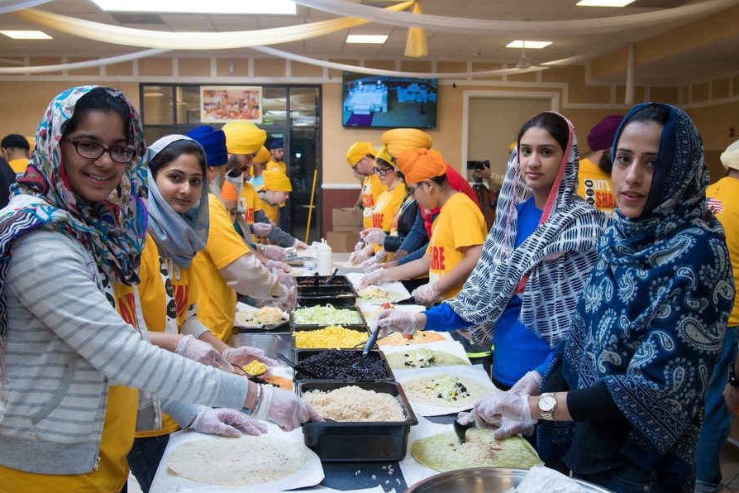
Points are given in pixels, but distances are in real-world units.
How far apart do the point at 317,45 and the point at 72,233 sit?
7565mm

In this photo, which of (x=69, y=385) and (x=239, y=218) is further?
(x=239, y=218)

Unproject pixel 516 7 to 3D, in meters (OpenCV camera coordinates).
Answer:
(1.53, -2.50, 6.43)

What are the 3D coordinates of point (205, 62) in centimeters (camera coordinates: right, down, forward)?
(-237, -266, 892)

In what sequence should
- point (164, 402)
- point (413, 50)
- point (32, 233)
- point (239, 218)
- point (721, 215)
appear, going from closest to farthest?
1. point (32, 233)
2. point (164, 402)
3. point (721, 215)
4. point (239, 218)
5. point (413, 50)

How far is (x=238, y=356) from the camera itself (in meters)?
1.68

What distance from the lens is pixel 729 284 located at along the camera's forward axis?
3.77 feet

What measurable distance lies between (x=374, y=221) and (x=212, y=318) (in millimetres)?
2528

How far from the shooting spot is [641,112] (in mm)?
1227

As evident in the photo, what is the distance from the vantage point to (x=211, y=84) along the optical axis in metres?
8.99

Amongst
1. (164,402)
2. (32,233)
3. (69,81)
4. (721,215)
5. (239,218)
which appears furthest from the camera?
(69,81)

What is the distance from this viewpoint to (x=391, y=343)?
234cm

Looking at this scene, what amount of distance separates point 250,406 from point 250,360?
48 cm

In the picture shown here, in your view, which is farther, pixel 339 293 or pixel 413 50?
pixel 413 50

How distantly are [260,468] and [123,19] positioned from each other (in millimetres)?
6872

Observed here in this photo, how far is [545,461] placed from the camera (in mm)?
1457

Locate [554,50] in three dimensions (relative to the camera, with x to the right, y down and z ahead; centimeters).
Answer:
(253, -267, 841)

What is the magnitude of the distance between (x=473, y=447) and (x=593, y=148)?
8.45 feet

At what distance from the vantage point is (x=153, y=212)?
1797 millimetres

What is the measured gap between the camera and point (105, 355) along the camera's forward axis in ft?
3.55

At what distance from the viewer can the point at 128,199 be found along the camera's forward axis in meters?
1.32

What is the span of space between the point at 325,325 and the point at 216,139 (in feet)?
2.76
